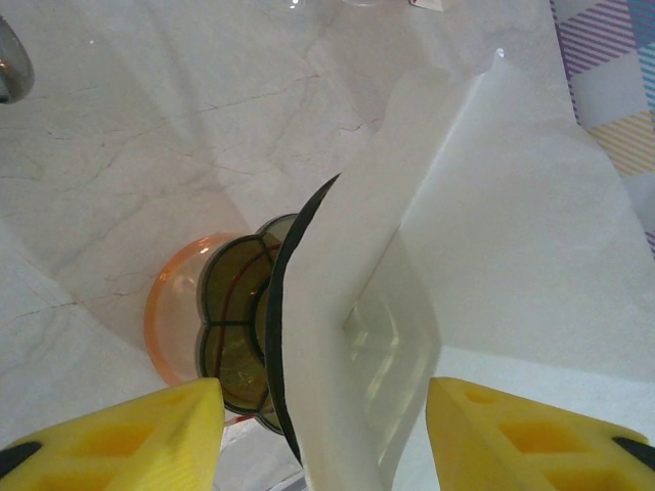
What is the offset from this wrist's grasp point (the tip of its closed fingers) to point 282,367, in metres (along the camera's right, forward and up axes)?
(-0.010, 0.001, 0.007)

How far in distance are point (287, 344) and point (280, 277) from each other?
0.052 feet

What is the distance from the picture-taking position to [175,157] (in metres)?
0.249

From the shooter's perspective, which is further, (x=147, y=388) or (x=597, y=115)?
(x=597, y=115)

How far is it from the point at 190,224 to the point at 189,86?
0.297 ft

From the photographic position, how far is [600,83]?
0.613 metres

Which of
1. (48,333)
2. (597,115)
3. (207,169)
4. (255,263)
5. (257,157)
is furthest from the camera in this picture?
(597,115)

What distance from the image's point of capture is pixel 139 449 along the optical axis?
60 millimetres

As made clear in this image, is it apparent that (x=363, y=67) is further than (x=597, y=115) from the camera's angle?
No

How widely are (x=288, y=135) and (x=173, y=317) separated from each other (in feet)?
0.501

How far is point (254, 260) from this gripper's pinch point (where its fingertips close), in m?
0.089

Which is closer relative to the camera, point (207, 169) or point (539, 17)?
point (207, 169)

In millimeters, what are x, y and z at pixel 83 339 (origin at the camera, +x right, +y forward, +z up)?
(-125, 210, -49)

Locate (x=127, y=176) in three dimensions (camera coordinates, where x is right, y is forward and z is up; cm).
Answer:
(-11.2, 23.1, 4.1)

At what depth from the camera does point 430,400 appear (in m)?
0.091

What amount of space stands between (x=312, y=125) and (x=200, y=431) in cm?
27.0

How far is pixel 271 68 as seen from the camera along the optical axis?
0.297m

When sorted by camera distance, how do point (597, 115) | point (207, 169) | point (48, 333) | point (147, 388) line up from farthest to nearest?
point (597, 115) > point (207, 169) > point (147, 388) > point (48, 333)

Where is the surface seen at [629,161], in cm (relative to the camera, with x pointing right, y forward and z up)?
(46.7, 60.2, 13.0)

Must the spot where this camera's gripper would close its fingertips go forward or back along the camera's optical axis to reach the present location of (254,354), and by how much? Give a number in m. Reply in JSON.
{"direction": "forward", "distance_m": 0.075}

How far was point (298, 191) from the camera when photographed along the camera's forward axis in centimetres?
29.8

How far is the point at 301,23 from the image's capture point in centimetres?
31.8

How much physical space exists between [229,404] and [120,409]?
3.65 inches

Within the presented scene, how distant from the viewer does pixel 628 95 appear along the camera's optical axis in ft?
1.931

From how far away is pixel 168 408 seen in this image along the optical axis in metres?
0.074

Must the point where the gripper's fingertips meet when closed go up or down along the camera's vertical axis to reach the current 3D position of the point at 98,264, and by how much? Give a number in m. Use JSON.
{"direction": "up", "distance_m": 0.026}

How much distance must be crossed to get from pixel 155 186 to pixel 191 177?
24mm
